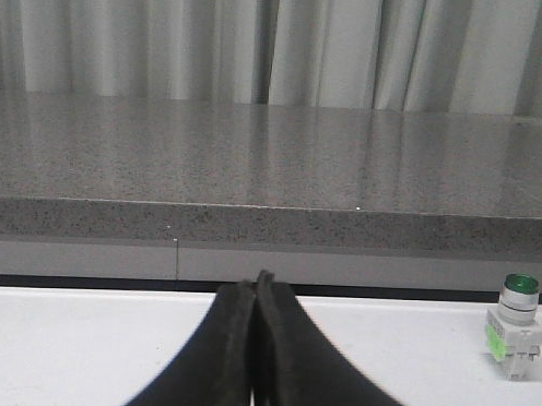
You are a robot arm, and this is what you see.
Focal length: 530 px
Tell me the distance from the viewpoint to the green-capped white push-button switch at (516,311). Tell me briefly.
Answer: 426 millimeters.
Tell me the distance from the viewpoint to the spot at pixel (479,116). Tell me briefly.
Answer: 1061 millimeters.
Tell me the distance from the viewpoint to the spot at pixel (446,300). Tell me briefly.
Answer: 560 millimeters.
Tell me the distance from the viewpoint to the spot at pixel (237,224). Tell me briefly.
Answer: 518 millimeters.
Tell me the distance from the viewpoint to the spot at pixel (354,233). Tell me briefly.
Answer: 523 millimeters.
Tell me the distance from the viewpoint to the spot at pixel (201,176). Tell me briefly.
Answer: 599 millimeters.
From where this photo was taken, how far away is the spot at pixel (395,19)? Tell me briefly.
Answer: Approximately 1063 millimeters.
